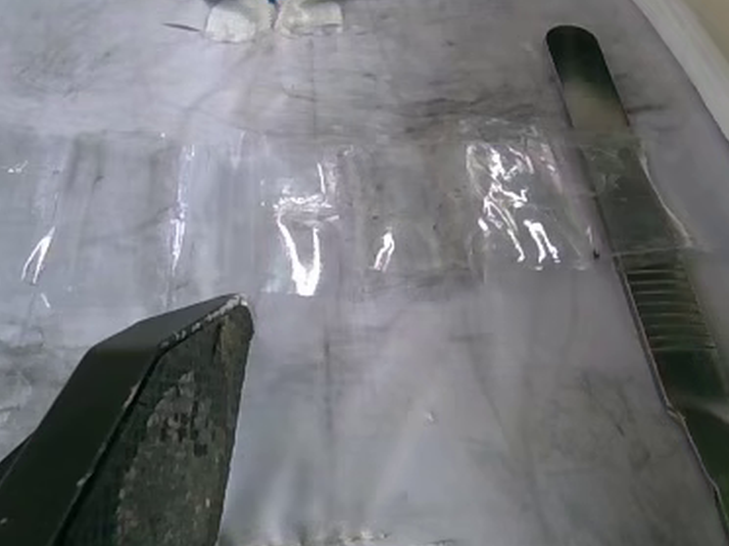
From the viewpoint of this photo, pixel (x=345, y=2) is 0.166 meters away.
Measured point to point, pixel (x=243, y=200) and pixel (x=526, y=274) are 0.048 meters apart.
Pixel (x=500, y=515) lies at roughly 0.091 meters from the camera.
Pixel (x=371, y=241) sits 0.122 meters from the camera.
Pixel (x=526, y=274) has a depth from the camera of 0.116 meters.
Of pixel (x=530, y=511) and pixel (x=243, y=200), the one sitting further away is pixel (x=243, y=200).
The depth at pixel (x=692, y=409) is 0.100 meters.
